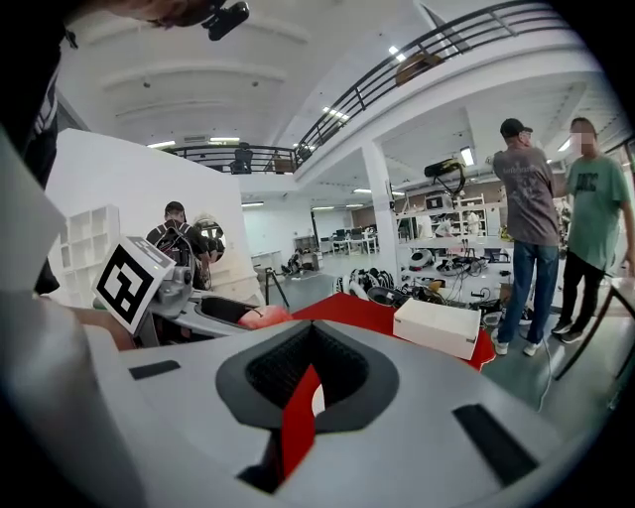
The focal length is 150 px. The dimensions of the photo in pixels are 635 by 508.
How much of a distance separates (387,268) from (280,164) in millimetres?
3909

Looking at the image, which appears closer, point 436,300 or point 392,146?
point 436,300

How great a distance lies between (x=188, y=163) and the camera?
146.3 cm

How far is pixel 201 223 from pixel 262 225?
120.33 inches

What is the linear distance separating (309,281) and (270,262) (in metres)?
1.516

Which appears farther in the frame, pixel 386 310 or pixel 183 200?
pixel 183 200

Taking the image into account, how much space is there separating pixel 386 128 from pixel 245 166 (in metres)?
3.534

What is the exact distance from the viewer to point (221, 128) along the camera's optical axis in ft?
14.212

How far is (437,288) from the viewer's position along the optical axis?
2.021 metres

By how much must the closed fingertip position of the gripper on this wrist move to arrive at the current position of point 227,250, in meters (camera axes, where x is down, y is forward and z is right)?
(-0.040, 1.710, -1.175)

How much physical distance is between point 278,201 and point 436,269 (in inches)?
184.97

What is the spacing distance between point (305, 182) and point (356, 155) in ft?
5.188

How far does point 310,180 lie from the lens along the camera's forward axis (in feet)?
11.288

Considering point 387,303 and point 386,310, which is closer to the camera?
point 386,310

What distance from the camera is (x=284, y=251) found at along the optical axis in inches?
193.45

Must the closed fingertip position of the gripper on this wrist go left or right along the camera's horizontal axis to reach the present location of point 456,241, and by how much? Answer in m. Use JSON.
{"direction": "right", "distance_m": 1.689}

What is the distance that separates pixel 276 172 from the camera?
3.933 metres

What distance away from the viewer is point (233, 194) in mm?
1903

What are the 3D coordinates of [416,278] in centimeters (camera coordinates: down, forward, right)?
(55.3, 254.6, 190.5)

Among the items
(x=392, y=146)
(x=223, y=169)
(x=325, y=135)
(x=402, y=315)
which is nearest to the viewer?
(x=402, y=315)

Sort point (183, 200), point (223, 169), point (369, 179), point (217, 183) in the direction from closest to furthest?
point (183, 200) → point (217, 183) → point (369, 179) → point (223, 169)

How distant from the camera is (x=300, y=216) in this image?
205.44 inches

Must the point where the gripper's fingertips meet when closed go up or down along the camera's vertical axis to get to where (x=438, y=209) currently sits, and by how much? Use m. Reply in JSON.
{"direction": "up", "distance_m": 0.552}

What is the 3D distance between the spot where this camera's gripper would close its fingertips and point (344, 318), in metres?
0.546

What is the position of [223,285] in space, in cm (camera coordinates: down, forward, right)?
(38.5, 144.3, -100.4)

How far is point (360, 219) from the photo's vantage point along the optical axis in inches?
256.14

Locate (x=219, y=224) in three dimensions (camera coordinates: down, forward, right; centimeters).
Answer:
(-32.8, 176.6, -128.2)
